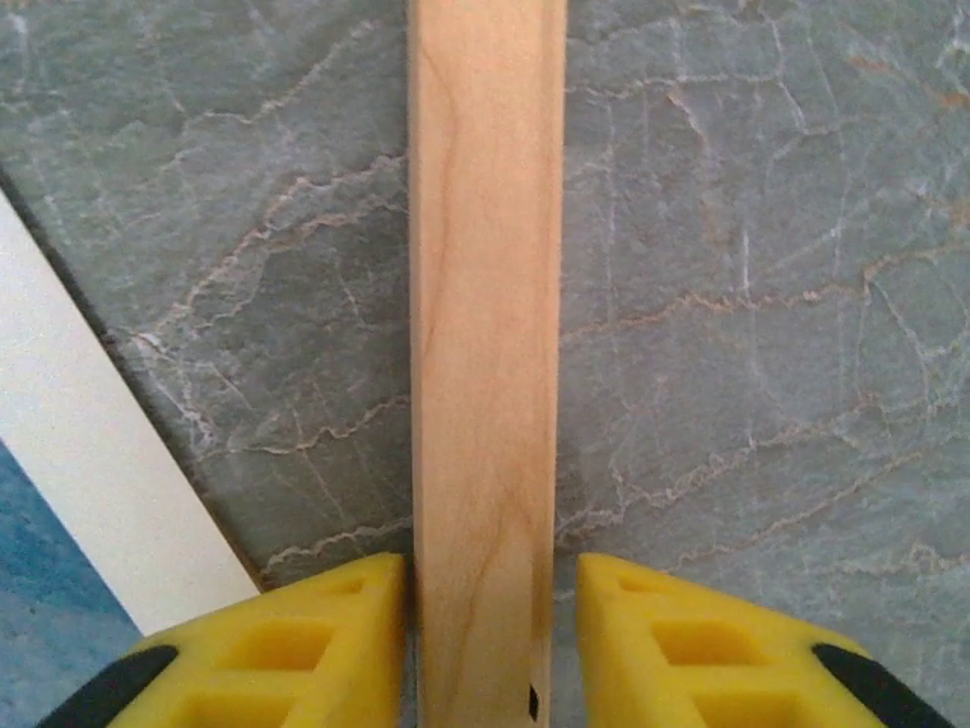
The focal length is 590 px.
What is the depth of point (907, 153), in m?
0.104
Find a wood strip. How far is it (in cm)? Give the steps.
Pixel: (76, 428)
Edge pixels: (19, 464), (130, 392)
Size in the image = √((130 - 19)² + (464 - 392)²) = 132 px
Physical size ≈ 1.8 cm
Distance = focal length · physical size / size in the image = 590 · 1.8 / 132 = 8.0 cm
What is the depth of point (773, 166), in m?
0.099
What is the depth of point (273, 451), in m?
0.088
